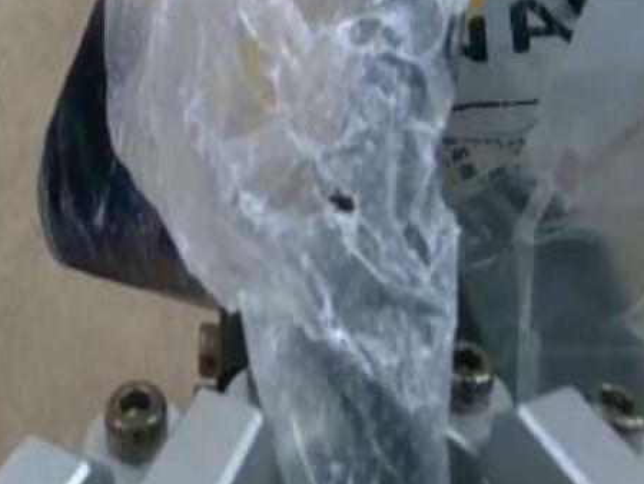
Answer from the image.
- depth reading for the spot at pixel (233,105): 10.8 centimetres.
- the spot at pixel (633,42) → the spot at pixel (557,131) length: 3.3 centimetres.
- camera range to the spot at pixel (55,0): 46.3 centimetres.
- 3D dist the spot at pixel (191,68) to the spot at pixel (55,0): 40.0 centimetres.
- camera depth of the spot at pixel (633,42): 23.1 centimetres.
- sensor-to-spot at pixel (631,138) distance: 25.7 centimetres.
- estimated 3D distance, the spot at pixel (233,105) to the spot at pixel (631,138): 19.4 centimetres.
